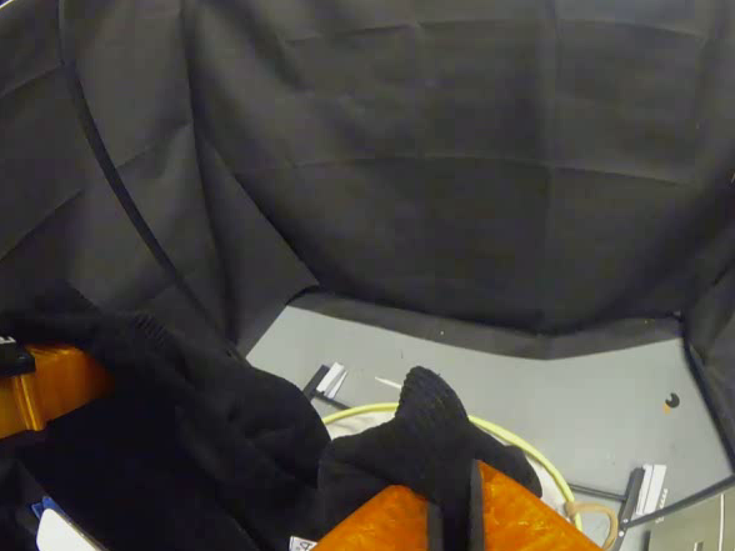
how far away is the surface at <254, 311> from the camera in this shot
46.5 inches.
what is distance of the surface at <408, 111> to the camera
About 28.5 inches from the camera.
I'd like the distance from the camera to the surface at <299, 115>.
Close to 31.8 inches.
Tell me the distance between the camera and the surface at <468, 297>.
Around 40.6 inches.
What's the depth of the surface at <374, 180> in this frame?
The camera is 33.6 inches from the surface at <374, 180>.
